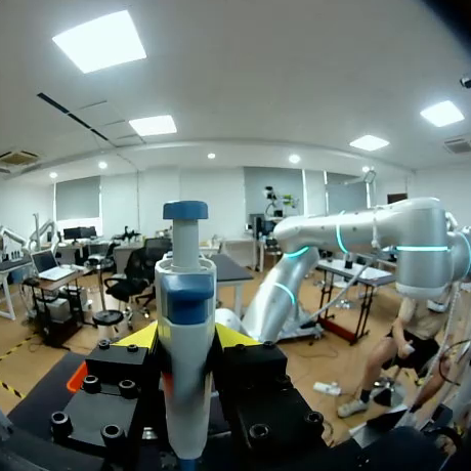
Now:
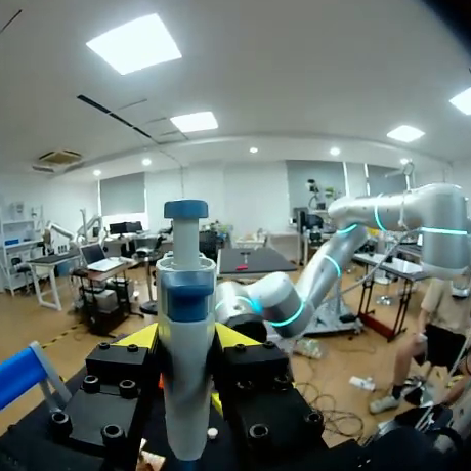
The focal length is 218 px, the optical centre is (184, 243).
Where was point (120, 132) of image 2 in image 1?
[77, 134]
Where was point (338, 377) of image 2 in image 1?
[301, 383]
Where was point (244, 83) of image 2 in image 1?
[207, 88]
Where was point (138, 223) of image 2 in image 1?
[92, 228]
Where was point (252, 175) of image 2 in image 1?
[208, 181]
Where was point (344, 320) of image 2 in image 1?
[303, 326]
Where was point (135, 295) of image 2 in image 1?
[89, 303]
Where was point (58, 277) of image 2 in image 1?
[12, 285]
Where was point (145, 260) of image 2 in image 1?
[97, 268]
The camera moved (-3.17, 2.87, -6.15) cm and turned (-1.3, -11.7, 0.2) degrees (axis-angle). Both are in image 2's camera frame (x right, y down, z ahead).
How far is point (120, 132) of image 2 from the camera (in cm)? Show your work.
Same point in image 1: (77, 134)
Lens distortion: too large to triangulate
Depth ≈ 301.8 cm
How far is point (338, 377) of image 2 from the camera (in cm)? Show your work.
Same point in image 1: (301, 383)
Lens distortion: too large to triangulate
Depth ≈ 112.7 cm
